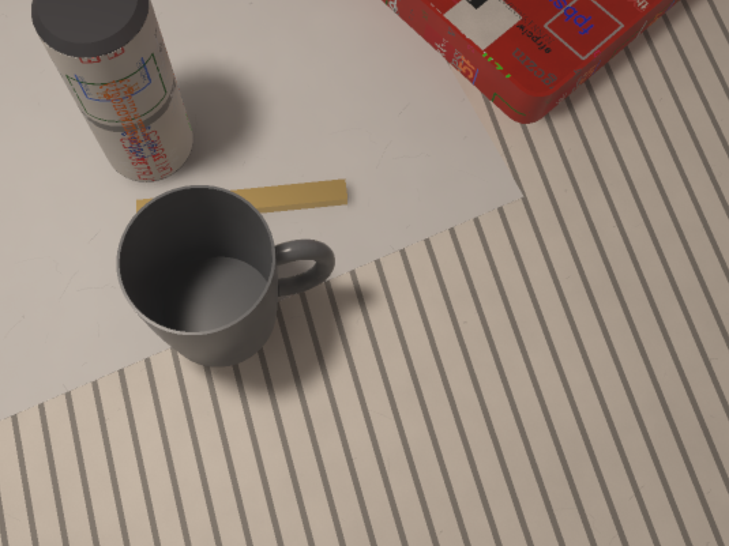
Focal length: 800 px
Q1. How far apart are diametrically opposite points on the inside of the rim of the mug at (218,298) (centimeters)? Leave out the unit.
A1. 7.1

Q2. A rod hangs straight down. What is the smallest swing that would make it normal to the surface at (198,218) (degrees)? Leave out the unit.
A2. 88

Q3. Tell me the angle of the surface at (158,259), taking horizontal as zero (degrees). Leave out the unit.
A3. 87

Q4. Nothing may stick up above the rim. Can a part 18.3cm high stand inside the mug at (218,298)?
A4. No

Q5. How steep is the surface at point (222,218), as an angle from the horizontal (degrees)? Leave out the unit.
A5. 88

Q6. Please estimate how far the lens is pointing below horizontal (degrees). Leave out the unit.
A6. 71

